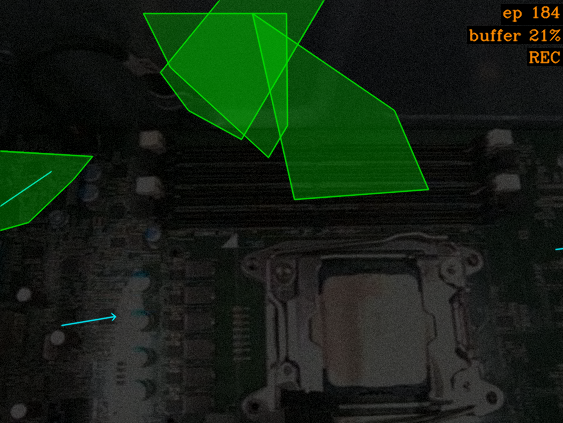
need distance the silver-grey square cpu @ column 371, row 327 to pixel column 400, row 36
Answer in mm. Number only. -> 108
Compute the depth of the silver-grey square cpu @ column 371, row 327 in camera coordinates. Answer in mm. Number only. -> 182
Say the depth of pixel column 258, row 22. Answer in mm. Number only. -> 159
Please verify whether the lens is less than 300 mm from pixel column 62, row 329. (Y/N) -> Y.
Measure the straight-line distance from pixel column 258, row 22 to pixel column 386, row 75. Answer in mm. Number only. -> 56
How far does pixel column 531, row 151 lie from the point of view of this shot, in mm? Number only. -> 219
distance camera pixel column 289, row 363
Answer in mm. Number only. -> 180
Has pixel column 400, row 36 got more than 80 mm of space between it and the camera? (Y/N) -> Y.
